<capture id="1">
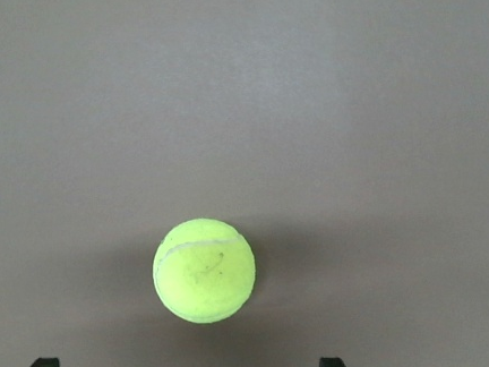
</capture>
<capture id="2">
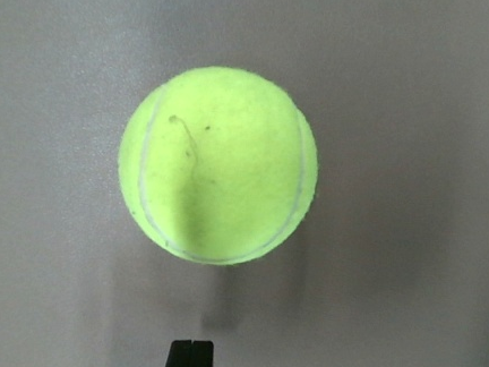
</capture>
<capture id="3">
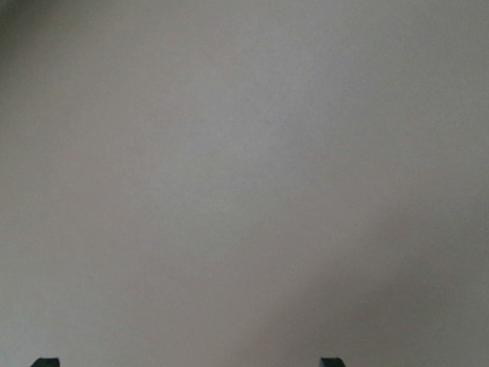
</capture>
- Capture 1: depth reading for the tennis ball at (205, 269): 25 centimetres
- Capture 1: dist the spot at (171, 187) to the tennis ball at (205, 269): 8 centimetres
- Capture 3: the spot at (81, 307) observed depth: 57 centimetres
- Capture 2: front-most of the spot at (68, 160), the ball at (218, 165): the ball at (218, 165)
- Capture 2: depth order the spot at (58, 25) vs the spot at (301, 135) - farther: the spot at (58, 25)
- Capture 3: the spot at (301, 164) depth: 53 centimetres
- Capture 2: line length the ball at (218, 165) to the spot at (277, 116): 2 centimetres
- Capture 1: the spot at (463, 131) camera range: 30 centimetres
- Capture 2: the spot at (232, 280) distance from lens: 18 centimetres
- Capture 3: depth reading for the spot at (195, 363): 55 centimetres
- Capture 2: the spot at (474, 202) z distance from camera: 18 centimetres
